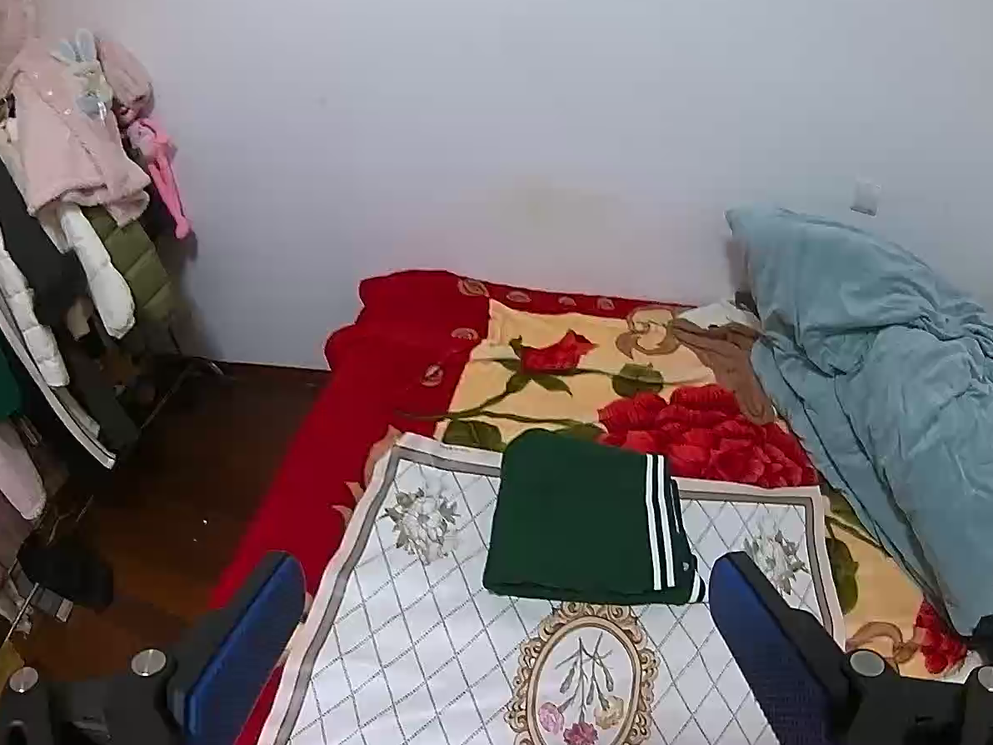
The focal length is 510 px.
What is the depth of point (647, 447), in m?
0.981
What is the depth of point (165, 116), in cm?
115.4
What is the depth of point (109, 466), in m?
1.151
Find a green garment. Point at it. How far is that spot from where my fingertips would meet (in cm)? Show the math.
Where the fingertips would meet: at (500, 538), depth ≈ 13.1 cm
Green garment: at (587, 522), depth ≈ 82.9 cm
Forward = object depth − fingertip depth = 82.9 − 13.1 = 69.8 cm
Right of the fingertips ≈ 14.5 cm
Down from the fingertips ≈ 15.9 cm
Total distance = √(forward² + right² + down²) = √(69.8² + 14.5² + 15.9²) = 73.0 cm
